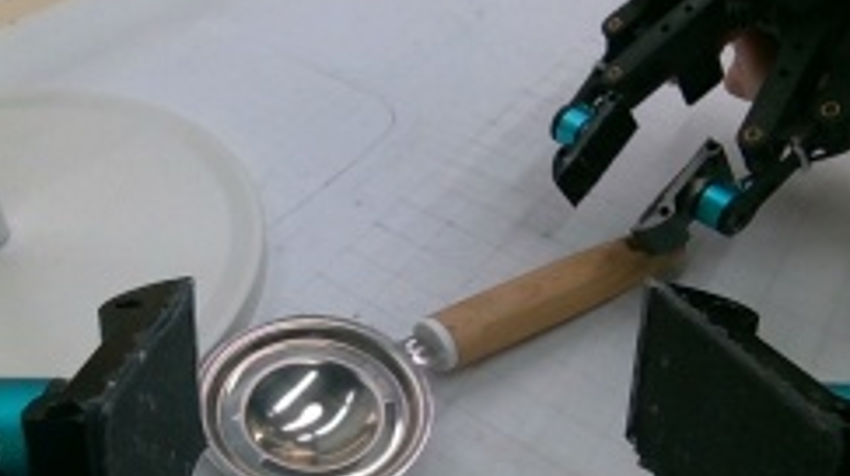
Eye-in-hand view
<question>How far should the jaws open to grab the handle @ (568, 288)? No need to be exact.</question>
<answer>Approx. 2 cm</answer>
